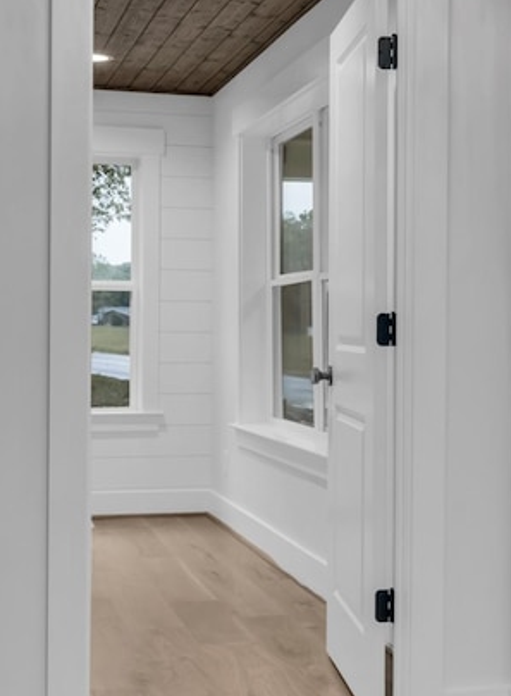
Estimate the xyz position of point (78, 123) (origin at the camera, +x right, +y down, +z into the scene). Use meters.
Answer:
(-0.41, -0.52, 2.85)

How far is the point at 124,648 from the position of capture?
4.08m

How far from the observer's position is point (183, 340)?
277 inches

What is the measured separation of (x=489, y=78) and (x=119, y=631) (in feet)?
7.74

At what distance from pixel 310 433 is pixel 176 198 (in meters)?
2.08

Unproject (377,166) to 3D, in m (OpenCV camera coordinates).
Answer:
(0.33, -0.50, 3.29)

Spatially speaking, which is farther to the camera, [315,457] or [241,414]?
[241,414]

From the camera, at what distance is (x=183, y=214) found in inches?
276

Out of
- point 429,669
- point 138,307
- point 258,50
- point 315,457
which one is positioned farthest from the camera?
point 138,307

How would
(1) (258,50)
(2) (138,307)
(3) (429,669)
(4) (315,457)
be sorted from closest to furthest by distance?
(3) (429,669) < (4) (315,457) < (1) (258,50) < (2) (138,307)

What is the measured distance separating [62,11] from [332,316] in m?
1.38

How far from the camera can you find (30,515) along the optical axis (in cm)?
286

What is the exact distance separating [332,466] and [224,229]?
313cm

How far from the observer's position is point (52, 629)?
285 centimetres

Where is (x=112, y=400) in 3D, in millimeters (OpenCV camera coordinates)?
(-829, 308, 7125)

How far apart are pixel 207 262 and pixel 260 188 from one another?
2.89 feet

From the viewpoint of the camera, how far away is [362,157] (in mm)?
3475

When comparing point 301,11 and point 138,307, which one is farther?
point 138,307

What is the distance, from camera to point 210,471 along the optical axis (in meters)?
7.02

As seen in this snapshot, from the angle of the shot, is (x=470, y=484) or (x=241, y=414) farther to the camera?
(x=241, y=414)

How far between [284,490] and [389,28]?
266 cm

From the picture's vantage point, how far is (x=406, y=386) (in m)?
3.06

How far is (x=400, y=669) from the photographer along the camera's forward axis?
3077 mm
